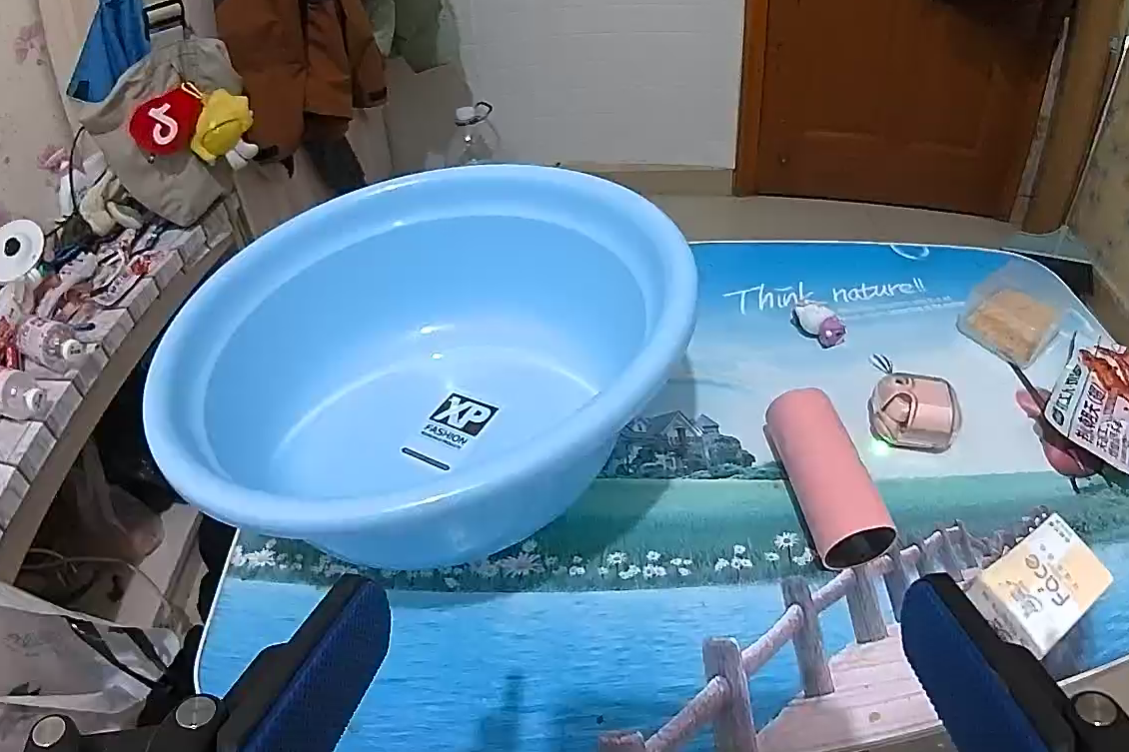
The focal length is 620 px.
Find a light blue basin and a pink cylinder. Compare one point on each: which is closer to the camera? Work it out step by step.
Light blue basin: at (416, 370), depth: about 35.6 cm
Pink cylinder: at (843, 509), depth: about 24.9 cm
Comparison: 24.9 < 35.6
Closer to the camera: pink cylinder
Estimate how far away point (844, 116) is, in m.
1.516
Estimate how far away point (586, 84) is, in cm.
149.8
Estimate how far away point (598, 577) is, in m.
0.259
